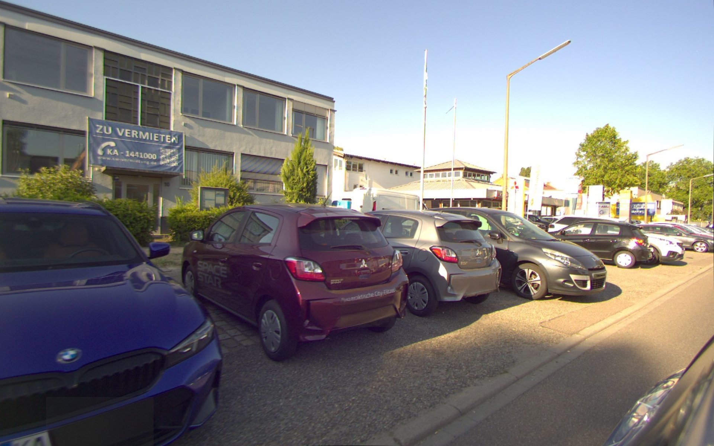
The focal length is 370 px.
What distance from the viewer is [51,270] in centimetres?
254

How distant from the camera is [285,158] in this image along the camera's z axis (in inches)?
626

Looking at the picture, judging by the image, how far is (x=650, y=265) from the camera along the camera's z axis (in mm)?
12508

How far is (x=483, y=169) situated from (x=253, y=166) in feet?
103

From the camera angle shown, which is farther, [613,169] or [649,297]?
[613,169]

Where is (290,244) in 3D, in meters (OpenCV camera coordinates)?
(-0.60, 0.24, 3.58)

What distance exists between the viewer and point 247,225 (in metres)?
4.29

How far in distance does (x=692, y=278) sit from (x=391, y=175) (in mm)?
40065

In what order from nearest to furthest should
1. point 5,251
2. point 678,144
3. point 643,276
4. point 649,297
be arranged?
point 5,251
point 649,297
point 643,276
point 678,144

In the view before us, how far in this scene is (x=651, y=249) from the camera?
11.9 meters

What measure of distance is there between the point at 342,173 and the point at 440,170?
11.5 metres

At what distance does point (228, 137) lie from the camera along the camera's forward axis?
17.6 meters

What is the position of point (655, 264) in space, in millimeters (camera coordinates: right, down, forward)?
(10385, 1524, 12658)

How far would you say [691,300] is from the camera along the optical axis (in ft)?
24.0

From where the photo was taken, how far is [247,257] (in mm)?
4011

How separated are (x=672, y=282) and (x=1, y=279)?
1265 centimetres

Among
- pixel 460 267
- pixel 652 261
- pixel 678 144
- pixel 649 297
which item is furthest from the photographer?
pixel 678 144

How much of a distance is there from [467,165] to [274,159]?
26798mm

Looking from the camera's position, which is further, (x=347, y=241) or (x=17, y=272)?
(x=347, y=241)

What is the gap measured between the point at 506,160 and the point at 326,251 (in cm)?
1692

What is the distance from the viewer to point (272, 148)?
19131mm

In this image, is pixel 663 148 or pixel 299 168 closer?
pixel 299 168

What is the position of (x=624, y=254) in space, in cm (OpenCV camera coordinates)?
(900, 113, 1222)
